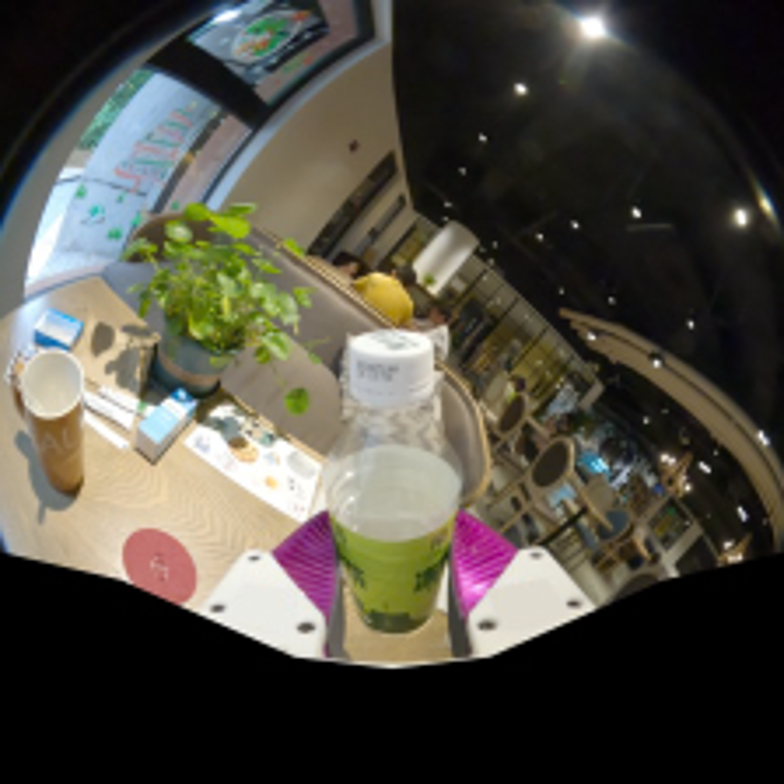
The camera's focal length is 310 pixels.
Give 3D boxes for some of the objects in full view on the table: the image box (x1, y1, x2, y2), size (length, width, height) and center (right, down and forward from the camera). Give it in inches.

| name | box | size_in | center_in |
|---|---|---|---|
| blue white small box | [136, 388, 196, 462] | [4.4, 1.8, 1.6] | [-12.0, 1.8, 12.9] |

